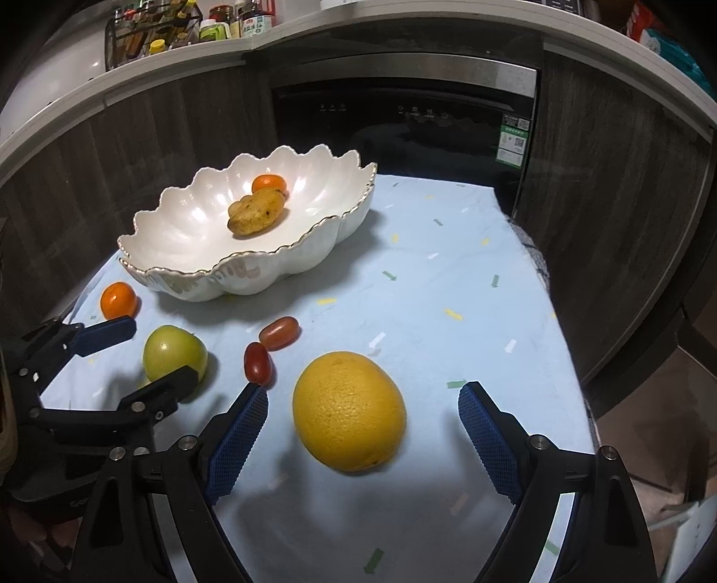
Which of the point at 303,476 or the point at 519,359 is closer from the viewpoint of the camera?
the point at 303,476

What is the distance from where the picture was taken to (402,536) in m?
0.101

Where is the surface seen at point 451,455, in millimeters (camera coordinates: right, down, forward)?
(48, 79, 130)

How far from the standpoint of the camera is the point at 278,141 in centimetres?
60.4

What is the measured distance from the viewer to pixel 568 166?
0.950 feet

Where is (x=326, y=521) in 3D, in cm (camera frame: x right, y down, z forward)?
(-1.8, 10.7, 10.9)

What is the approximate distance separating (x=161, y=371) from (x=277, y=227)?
0.675 feet

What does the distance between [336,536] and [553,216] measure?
1.618ft

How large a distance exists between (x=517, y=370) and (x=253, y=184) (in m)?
0.352

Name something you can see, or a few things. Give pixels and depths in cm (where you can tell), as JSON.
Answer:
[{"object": "black appliance", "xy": [403, 120], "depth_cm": 41.0}, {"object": "rack", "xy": [152, 27]}, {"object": "cloth-covered table", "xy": [448, 278], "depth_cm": 22.9}]

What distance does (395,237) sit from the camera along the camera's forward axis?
0.280m

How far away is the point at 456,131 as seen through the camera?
370 millimetres

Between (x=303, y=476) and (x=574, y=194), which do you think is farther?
(x=574, y=194)

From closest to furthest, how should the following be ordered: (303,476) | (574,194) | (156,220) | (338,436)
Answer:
(338,436), (303,476), (156,220), (574,194)

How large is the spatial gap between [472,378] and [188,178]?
0.677 m

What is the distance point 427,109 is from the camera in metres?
0.370

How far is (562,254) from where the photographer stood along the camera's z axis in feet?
1.263

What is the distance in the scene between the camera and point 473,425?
95 mm
